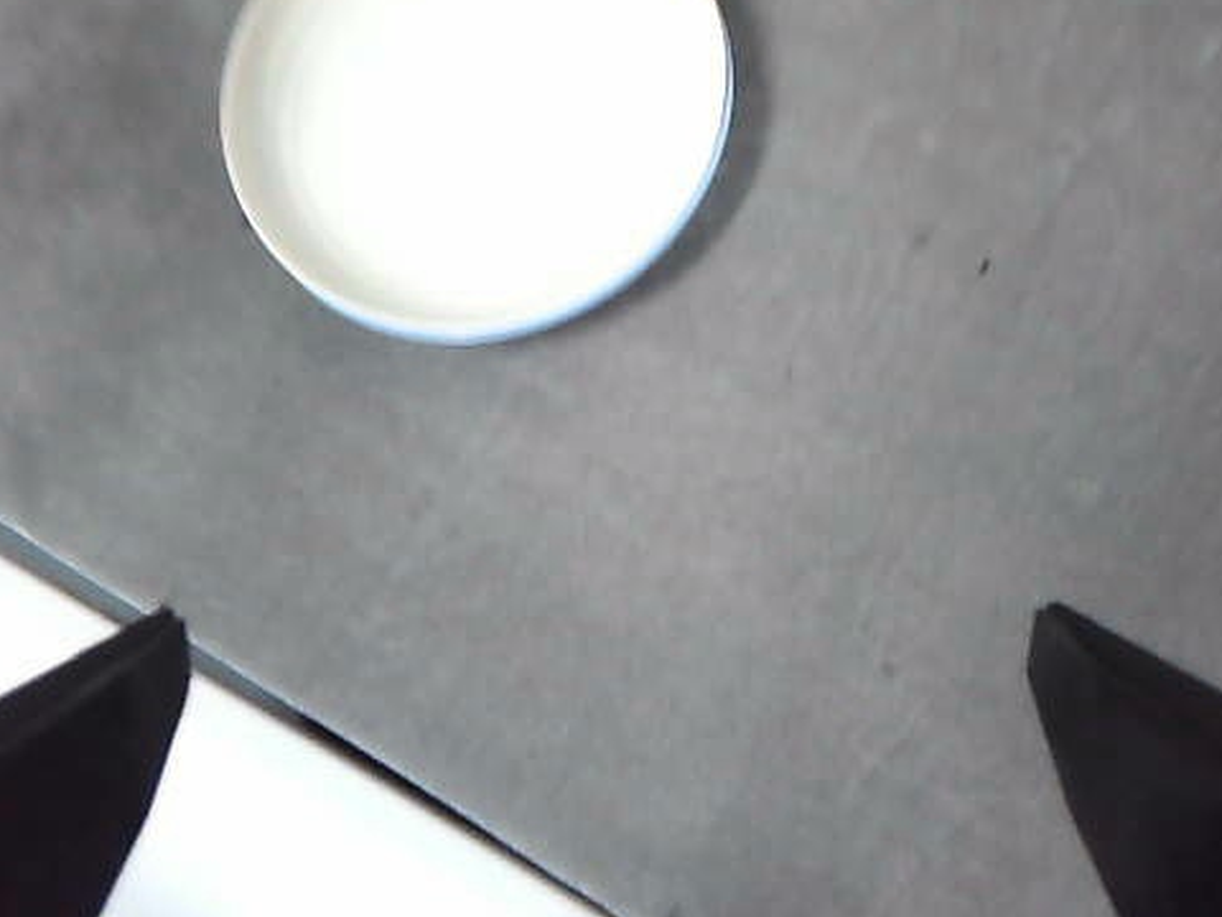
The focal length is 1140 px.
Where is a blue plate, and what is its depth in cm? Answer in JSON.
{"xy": [711, 143], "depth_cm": 43.1}
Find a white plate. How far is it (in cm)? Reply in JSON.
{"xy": [474, 95], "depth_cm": 47.8}
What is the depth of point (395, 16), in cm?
49.7
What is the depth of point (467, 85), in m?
0.480
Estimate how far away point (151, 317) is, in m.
0.483
